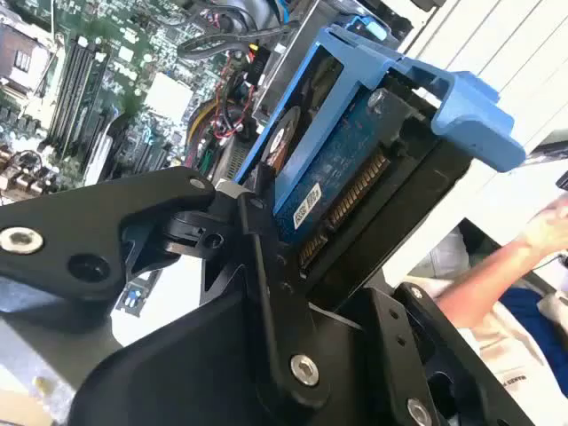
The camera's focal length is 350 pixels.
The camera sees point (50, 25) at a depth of 37.8 centimeters.
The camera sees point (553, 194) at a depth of 63.7 centimeters.
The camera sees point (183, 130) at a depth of 43.5 centimeters.
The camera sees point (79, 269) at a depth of 6.7 centimeters.
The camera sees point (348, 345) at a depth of 8.7 centimeters.
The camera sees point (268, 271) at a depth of 8.5 centimeters.
